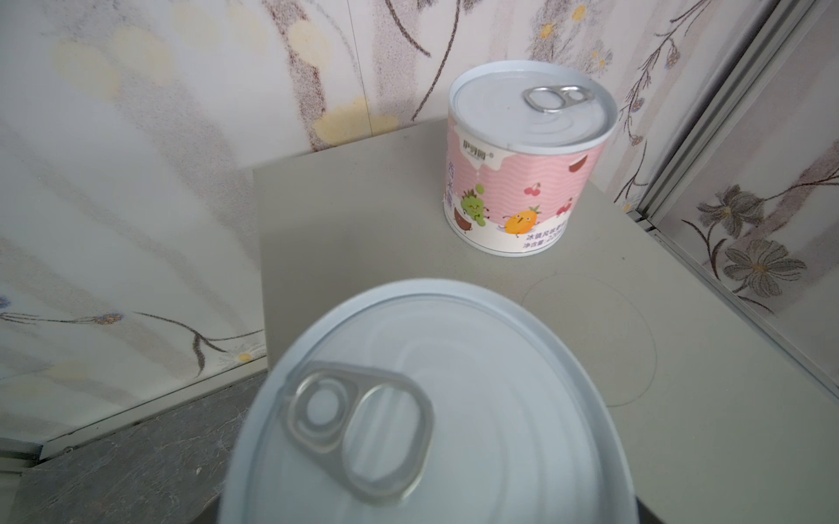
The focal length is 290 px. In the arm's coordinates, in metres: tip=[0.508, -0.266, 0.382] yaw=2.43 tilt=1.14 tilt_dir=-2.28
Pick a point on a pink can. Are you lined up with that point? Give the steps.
Pink can: pixel (523, 182)
Spot straight below the gripper: (427, 440)
Error right in the image ≈ 0.042 m
Error up in the image ≈ 0.082 m
Image right, in the arm's axes = (cos(yaw), sin(yaw)) = (cos(2.43), sin(2.43)) = (-0.757, 0.653)
Image up, in the arm's axes = (-sin(yaw), cos(yaw)) = (-0.653, -0.757)
Move = error right × image right + error up × image up = 0.042 × (-0.757, 0.653) + 0.082 × (-0.653, -0.757) = (-0.085, -0.035) m
Target = tip + move = (0.508, -0.266) + (-0.085, -0.035) = (0.423, -0.301) m
Distance to move = √((-0.085)² + (-0.035)²) = 0.092 m
Lined up (within 0.02 m)? 0.092 ≥ 0.02, so no
